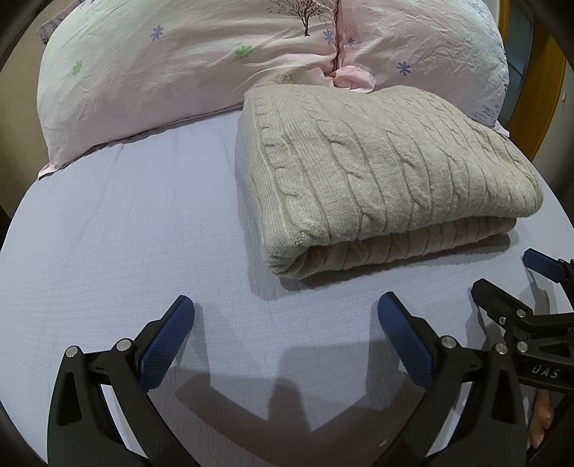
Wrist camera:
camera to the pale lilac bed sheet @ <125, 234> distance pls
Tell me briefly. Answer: Around 15.8 cm.
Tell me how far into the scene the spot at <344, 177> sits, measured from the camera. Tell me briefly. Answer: Its depth is about 10.0 cm.
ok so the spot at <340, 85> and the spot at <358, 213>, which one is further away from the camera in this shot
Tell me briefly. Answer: The spot at <340, 85> is further away.
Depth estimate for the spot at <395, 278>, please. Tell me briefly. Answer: Somewhere near 13.0 cm.
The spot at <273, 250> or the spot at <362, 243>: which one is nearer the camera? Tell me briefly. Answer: The spot at <273, 250> is nearer.
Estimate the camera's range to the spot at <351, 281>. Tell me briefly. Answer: Roughly 13.0 cm.
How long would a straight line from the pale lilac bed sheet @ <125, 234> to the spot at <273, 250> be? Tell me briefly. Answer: About 14.7 cm.
